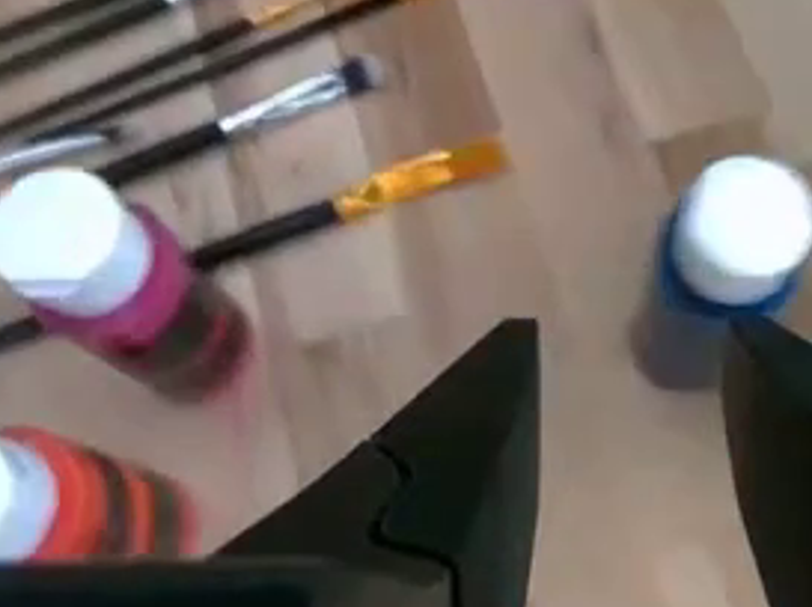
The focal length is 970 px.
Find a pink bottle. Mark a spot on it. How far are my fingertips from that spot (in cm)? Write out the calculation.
Where the fingertips would meet: at (648, 350), depth ~ 10.9 cm
Pink bottle: at (81, 248), depth ~ 19.3 cm
Ahead = object depth - fingertip depth = 19.3 - 10.9 = 8.4 cm
Right of the fingertips ~ -10.6 cm
Down from the fingertips ~ -0.6 cm
Total distance = sqrt(ahead**2 + right**2 + down**2) = sqrt(8.4**2 + (-10.6)**2 + (-0.6)**2) = 13.5 cm
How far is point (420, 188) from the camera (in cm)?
30.3
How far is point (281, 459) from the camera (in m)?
0.272
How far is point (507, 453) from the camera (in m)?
0.076
